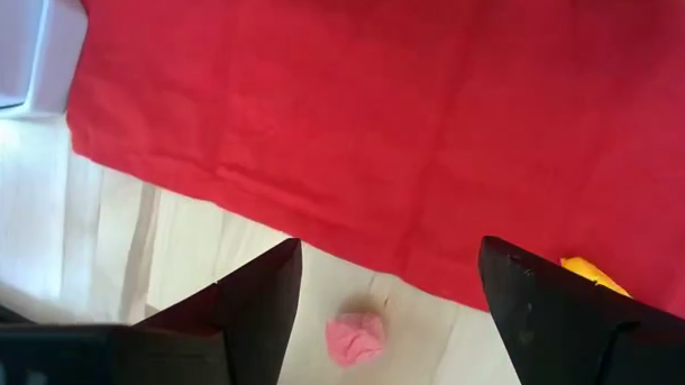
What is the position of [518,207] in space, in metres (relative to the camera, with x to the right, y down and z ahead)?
(0.080, 0.007, 0.163)

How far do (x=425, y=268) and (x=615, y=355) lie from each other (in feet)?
0.425

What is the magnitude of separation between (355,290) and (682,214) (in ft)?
0.483

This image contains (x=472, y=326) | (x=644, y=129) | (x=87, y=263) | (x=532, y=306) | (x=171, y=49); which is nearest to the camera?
(x=532, y=306)

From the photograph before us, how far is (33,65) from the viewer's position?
0.208 metres

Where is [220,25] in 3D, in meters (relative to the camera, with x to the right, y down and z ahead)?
(-0.065, -0.089, 0.195)

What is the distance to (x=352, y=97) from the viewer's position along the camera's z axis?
0.592 ft

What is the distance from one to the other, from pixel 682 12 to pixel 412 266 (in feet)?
0.489

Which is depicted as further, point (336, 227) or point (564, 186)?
point (336, 227)

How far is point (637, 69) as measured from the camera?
0.143 metres

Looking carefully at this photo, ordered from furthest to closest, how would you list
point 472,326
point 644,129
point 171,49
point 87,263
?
point 87,263 > point 171,49 > point 472,326 > point 644,129

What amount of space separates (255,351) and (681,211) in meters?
0.174

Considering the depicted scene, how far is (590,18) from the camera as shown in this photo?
146mm

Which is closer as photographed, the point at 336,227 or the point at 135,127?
the point at 336,227

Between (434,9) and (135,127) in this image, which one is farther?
(135,127)

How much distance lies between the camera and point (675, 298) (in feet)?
0.488

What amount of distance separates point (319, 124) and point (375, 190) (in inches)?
1.75

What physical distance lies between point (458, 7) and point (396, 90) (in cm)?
4.4

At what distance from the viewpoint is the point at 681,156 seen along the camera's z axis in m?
0.142

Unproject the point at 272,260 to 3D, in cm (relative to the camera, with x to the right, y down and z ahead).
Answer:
(-1.7, 1.6, 8.6)

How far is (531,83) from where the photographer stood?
0.156m

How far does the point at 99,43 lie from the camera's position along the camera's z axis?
0.214m

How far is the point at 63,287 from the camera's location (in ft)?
0.838
